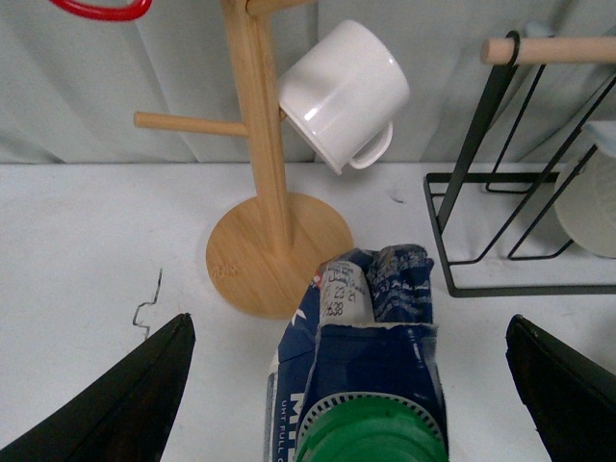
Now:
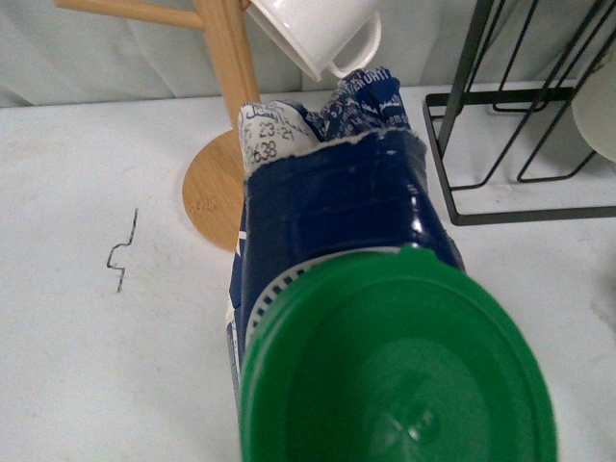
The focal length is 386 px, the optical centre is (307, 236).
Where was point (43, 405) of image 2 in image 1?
hidden
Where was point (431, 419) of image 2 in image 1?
on the gripper
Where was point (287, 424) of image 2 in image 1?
on the gripper
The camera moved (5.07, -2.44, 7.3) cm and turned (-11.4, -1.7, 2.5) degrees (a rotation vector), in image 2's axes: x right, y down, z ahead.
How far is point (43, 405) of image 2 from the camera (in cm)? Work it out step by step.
Match in image 1: hidden, so can't triangulate
Depth ≈ 23.0 cm
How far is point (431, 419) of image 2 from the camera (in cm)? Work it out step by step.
Match in image 1: it moves with the camera, so can't triangulate
Depth ≈ 6.1 cm
